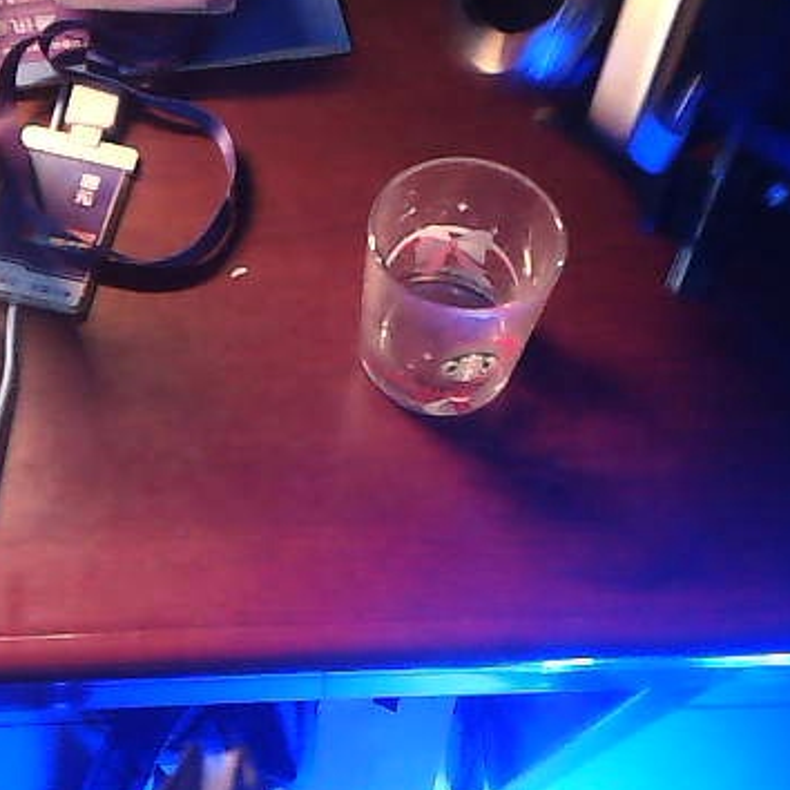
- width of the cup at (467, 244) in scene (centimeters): 7.3
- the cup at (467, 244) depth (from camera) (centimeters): 44.2
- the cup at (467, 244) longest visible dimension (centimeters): 11.2
